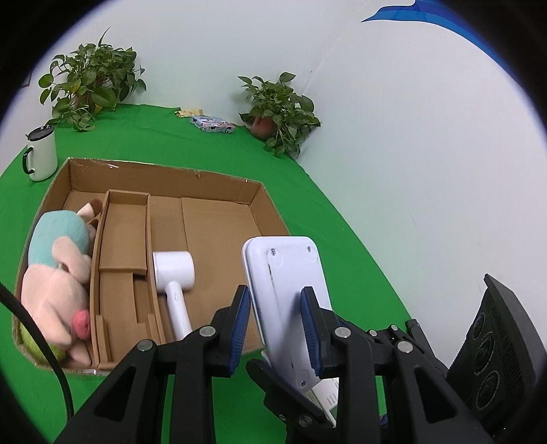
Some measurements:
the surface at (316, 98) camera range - 842mm
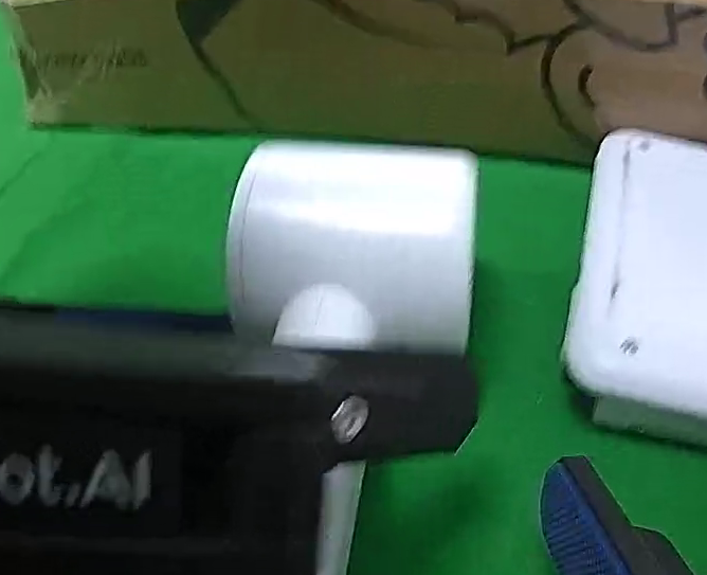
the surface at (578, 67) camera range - 201mm
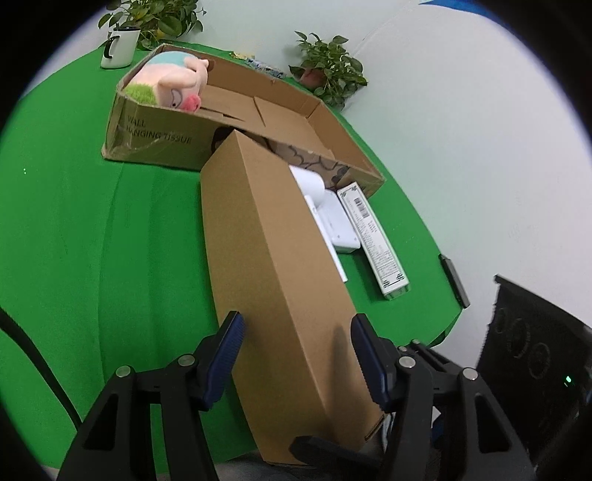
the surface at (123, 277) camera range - 127mm
